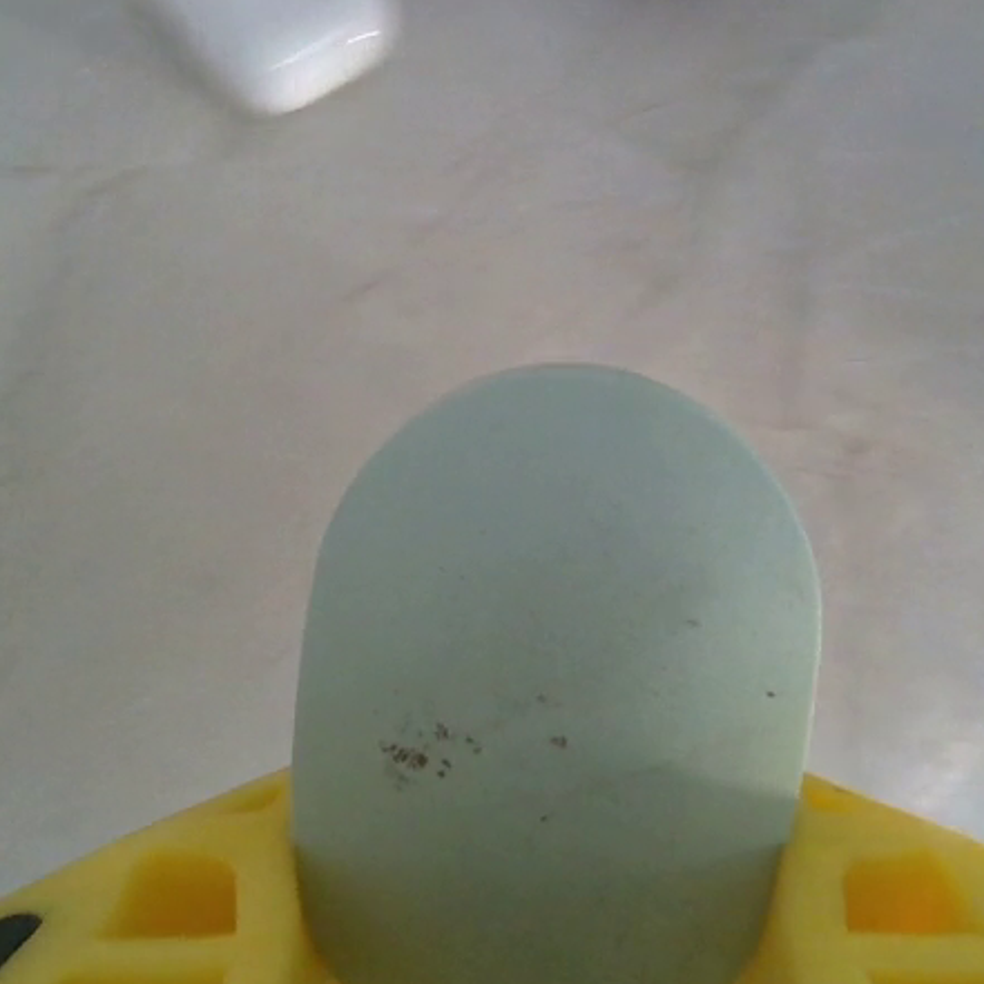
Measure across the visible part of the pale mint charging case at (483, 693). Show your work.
Physical size: about 4.0 cm
Endpoints: (297, 693), (813, 693)
Size in the image = 813 - 297 = 516 px
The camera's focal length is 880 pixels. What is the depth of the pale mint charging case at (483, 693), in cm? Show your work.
Distance = focal length * physical size / size in the image = 880 * 4.0 / 516 = 6.8 cm
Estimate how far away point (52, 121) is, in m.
0.19
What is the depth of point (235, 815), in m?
0.07
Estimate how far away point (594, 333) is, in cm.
20.8
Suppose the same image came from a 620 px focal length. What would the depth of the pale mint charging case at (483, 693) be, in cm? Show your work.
Distance = focal length * physical size / size in the image = 620 * 4.0 / 516 = 4.8 cm
